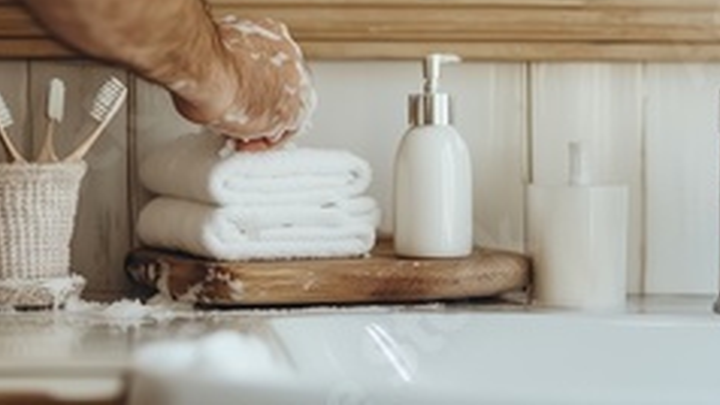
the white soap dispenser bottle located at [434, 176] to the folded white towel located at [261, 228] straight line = 16 cm
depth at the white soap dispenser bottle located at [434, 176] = 242 cm
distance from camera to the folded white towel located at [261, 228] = 237 cm
